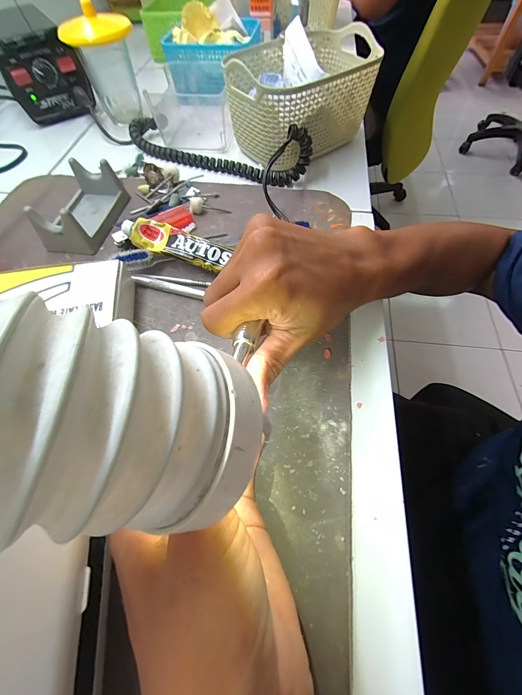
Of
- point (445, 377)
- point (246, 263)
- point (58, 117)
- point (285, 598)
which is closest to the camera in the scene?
point (285, 598)

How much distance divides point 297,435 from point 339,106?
0.35 metres

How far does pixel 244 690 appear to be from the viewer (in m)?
0.08

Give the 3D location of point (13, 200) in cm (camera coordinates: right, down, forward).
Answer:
(-28.9, -17.2, 33.4)

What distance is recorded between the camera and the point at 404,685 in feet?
0.45

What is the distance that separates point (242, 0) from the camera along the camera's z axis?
24.19 inches

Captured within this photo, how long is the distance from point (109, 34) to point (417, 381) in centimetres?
114.8

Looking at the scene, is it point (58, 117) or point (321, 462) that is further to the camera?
point (58, 117)

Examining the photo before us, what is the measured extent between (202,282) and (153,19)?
57.2 centimetres

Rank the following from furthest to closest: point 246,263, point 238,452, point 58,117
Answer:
point 58,117 → point 246,263 → point 238,452

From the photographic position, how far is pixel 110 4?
656 mm

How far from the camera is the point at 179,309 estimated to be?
24.4cm

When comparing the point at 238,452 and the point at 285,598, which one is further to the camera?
the point at 285,598

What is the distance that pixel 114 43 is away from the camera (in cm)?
35.9

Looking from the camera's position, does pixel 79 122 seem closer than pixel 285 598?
No

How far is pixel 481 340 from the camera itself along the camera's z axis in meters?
1.06

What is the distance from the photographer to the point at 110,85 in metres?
0.39

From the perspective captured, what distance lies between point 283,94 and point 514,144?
6.820 ft

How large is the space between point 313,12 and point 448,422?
30.41 inches

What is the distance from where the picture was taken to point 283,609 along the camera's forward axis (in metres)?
0.12

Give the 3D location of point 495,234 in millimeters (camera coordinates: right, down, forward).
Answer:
(235, -113, 288)

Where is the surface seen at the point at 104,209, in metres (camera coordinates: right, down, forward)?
(-0.172, -0.151, 0.314)

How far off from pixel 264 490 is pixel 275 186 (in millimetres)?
315
